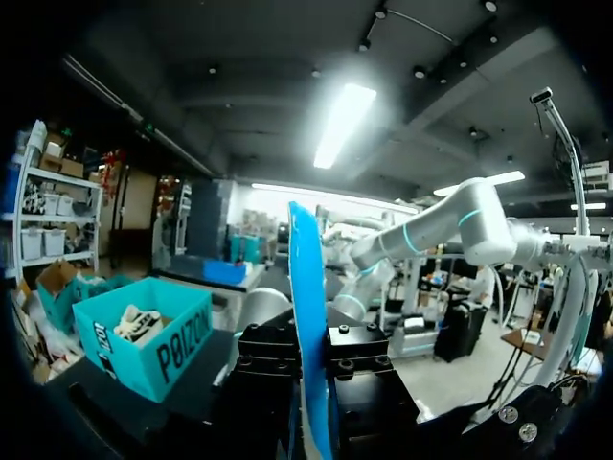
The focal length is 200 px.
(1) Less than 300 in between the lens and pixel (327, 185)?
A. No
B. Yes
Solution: B
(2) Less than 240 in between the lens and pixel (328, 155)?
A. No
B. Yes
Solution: B
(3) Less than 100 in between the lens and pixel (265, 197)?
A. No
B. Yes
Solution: A
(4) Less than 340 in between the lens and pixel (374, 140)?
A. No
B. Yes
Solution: B
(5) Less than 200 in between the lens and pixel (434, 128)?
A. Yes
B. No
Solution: A
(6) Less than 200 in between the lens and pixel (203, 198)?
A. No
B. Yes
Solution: B
